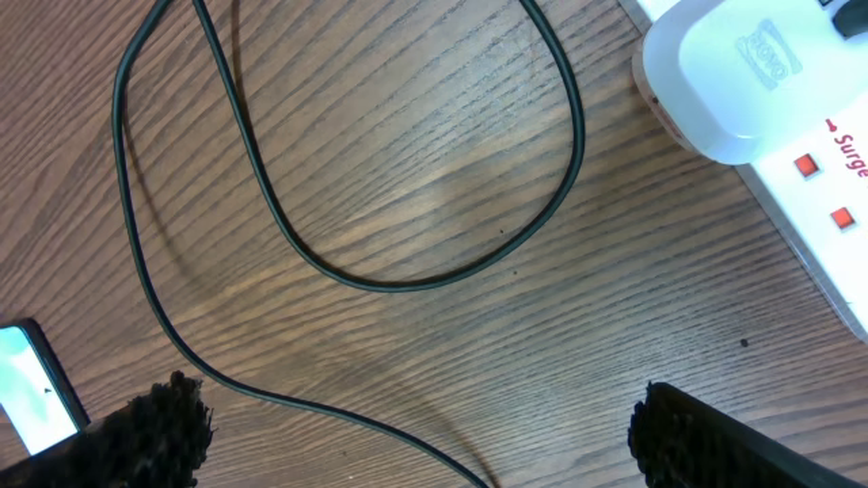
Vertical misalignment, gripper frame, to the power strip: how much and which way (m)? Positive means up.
+0.028
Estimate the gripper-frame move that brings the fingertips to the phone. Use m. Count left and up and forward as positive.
(+0.292, -0.180, +0.173)
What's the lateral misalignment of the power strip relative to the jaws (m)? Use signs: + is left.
-0.126
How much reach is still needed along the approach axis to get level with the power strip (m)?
0.071
